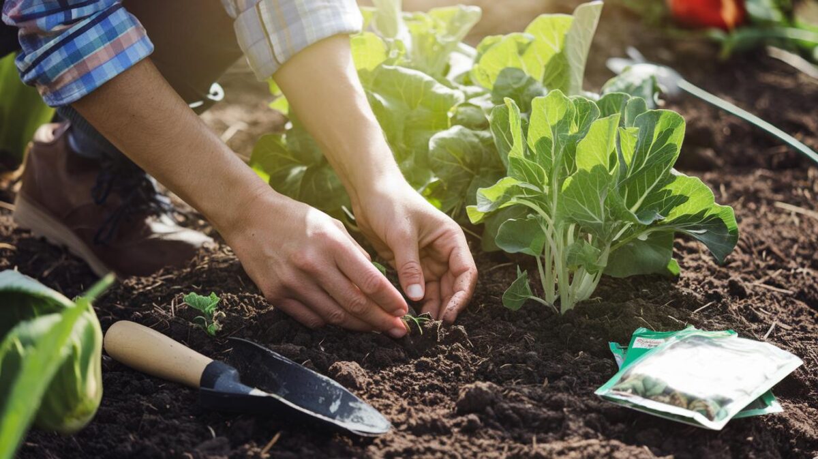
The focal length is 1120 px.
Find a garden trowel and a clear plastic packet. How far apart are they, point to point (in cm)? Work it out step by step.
Garden trowel: at (245, 380), depth ≈ 101.4 cm
Clear plastic packet: at (700, 378), depth ≈ 100.3 cm
Difference across the image ≈ 40.9 cm
Depth difference = 101.4 - 100.3 = 1.1 cm
Distance = √(difference across the image² + depth difference²) = √(40.9² + 1.1²) = 40.9 cm
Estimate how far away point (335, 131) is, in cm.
117.9
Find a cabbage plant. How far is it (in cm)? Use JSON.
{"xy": [596, 194], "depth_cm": 104.9}
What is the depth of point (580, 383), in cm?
104.2
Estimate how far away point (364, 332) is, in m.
1.102
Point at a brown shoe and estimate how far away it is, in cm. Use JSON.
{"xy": [99, 209], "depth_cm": 138.4}
